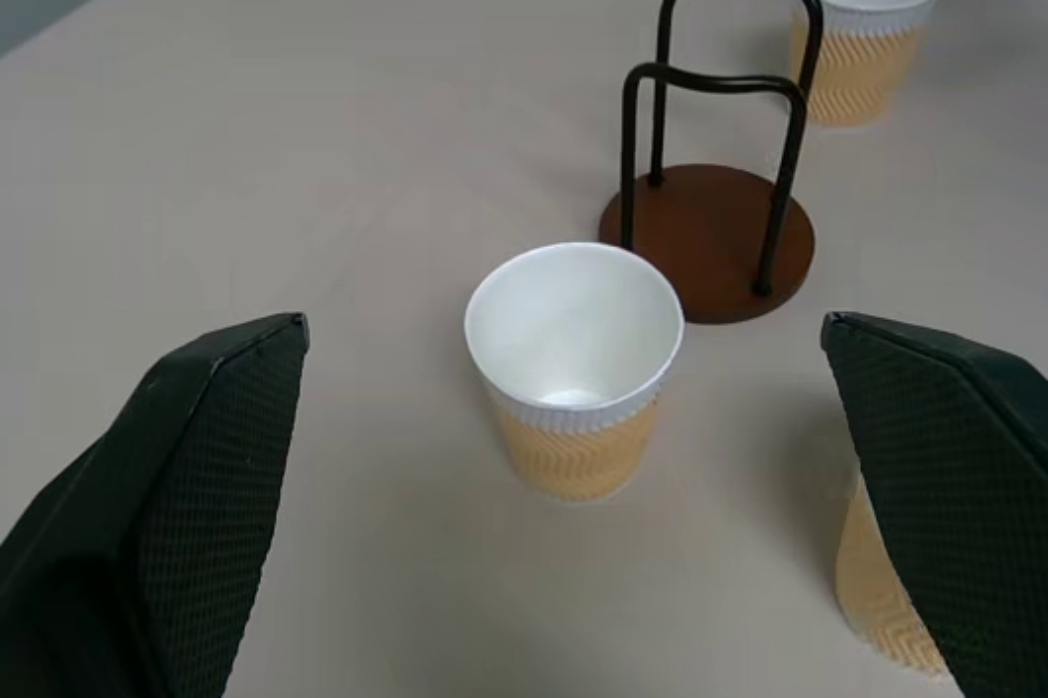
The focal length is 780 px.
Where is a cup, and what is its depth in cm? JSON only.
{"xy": [571, 326], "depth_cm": 29.7}
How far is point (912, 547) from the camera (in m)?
0.083
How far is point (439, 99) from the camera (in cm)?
50.9
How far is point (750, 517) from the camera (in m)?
0.302
